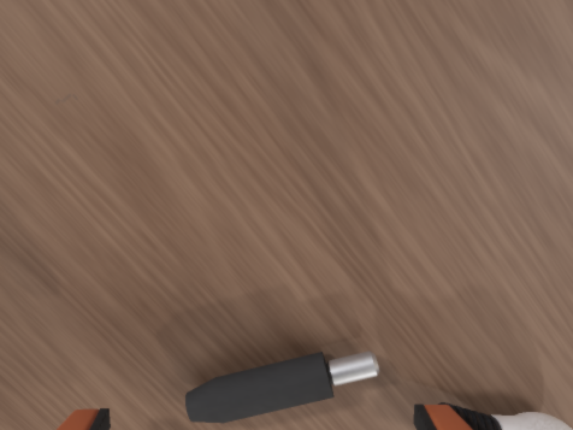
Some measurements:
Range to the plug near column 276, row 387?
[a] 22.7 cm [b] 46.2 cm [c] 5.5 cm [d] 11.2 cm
d
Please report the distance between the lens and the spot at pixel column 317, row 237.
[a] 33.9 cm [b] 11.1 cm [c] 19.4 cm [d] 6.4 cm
b
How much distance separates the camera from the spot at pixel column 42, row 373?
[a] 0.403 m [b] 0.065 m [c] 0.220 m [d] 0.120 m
d
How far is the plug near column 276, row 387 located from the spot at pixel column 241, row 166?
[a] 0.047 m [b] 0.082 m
a
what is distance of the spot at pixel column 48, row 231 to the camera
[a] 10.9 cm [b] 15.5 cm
a
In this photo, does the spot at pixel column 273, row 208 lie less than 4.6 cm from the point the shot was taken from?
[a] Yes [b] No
b
